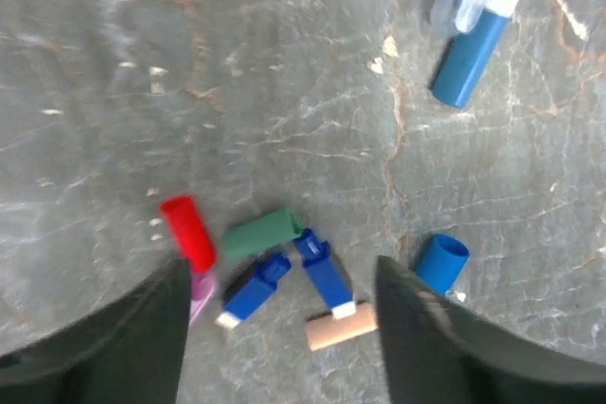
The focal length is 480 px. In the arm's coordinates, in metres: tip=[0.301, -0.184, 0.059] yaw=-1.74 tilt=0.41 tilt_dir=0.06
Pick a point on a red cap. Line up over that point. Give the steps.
Red cap: pixel (178, 209)
Spot straight below the gripper: (292, 204)
Error right in the picture ≈ -0.042 m
Error up in the picture ≈ -0.001 m
Picture right, in the arm's axes = (cos(yaw), sin(yaw)) = (cos(-1.74), sin(-1.74)) = (-0.168, -0.986)
Picture up, in the arm's axes = (-sin(yaw), cos(yaw)) = (0.986, -0.168)
Move = error right · picture right + error up · picture up = -0.042 · (-0.168, -0.986) + (-0.001) · (0.986, -0.168) = (0.006, 0.042) m
Target = tip + move = (0.301, -0.184) + (0.006, 0.042) = (0.307, -0.142) m
Distance to move = √(0.006² + 0.042²) = 0.042 m
Lined up before the move (within 0.02 m)? 0.042 ≥ 0.02, so no
